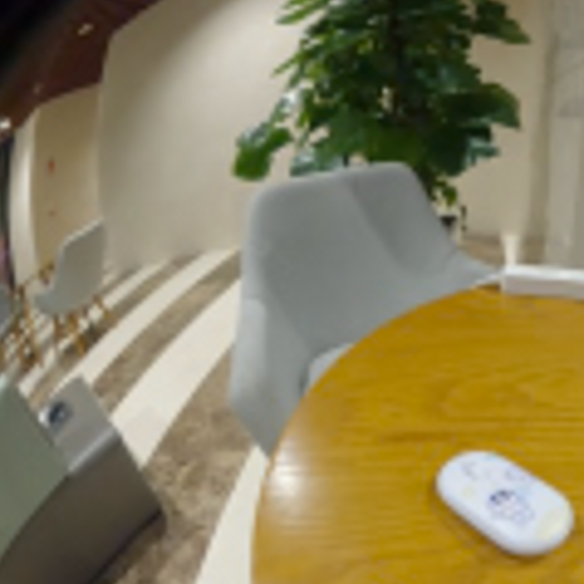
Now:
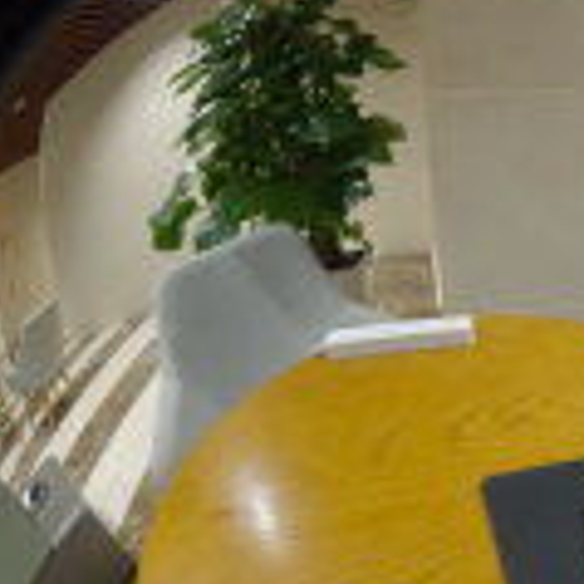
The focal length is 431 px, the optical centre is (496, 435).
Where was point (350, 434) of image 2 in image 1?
[563, 367]
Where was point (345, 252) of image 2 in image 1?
[436, 216]
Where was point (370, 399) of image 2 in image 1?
[572, 338]
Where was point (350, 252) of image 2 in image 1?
[443, 216]
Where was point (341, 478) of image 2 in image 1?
[570, 411]
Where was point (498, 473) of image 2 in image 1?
out of view
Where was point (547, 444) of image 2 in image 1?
out of view
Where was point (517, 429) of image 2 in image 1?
out of view
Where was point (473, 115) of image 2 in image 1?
out of view
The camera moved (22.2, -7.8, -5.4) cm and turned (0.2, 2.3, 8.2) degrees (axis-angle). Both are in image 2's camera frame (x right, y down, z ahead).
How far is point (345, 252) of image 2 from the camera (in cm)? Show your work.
Match in image 1: (436, 216)
Lens distortion: too large to triangulate
Depth by eye ~ 178.8 cm
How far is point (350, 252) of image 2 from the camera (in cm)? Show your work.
Match in image 1: (443, 216)
Lens distortion: too large to triangulate
Depth by eye ~ 179.3 cm
